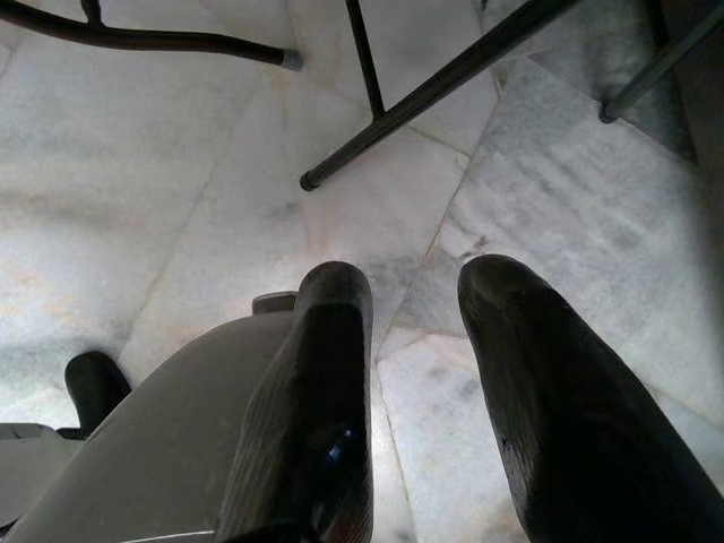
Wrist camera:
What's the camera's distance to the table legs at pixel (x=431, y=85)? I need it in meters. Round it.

0.40

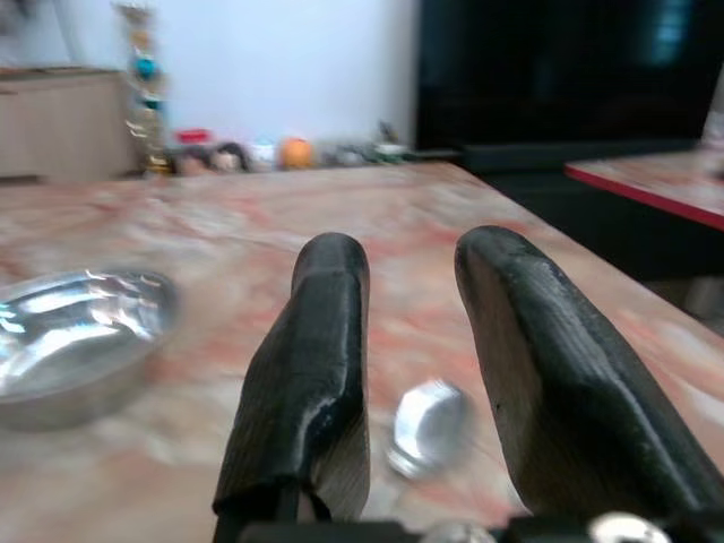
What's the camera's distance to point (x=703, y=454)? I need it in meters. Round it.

0.07

